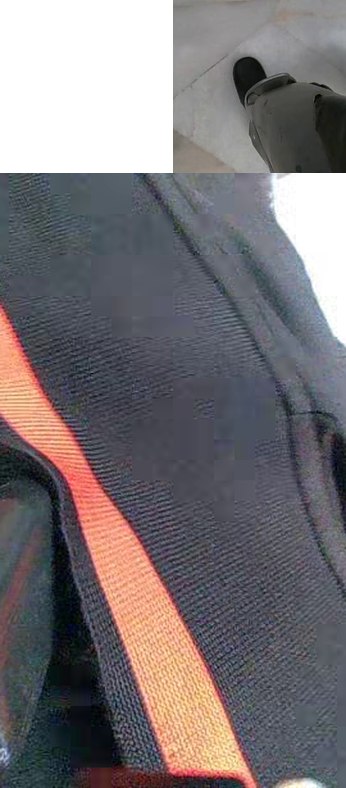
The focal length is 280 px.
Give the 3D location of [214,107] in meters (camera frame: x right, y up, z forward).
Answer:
(-0.103, -0.048, 0.640)

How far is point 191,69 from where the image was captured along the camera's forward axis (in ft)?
2.044

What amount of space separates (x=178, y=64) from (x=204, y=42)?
0.079 meters

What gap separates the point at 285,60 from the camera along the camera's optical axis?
0.644 metres

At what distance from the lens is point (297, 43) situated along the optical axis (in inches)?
25.27

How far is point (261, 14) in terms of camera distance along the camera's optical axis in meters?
0.623

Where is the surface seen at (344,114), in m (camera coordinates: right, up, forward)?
(0.024, -0.008, 0.086)

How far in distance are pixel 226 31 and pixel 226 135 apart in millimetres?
239

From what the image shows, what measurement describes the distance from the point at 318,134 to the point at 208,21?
21.50 inches

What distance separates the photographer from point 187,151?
0.647 metres

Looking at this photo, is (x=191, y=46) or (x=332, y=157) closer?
(x=332, y=157)

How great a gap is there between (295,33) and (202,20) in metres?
0.208

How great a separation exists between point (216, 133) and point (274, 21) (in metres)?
0.284

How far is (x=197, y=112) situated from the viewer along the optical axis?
25.09 inches

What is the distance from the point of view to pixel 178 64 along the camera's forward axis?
2.029ft

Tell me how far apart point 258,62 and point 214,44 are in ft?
0.344

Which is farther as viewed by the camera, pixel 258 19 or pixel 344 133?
pixel 258 19

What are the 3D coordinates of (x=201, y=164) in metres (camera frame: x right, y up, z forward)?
(-0.135, -0.182, 0.655)

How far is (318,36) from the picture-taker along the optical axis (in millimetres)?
646

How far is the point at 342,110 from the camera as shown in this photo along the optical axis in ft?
0.289

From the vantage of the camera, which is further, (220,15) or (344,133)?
(220,15)
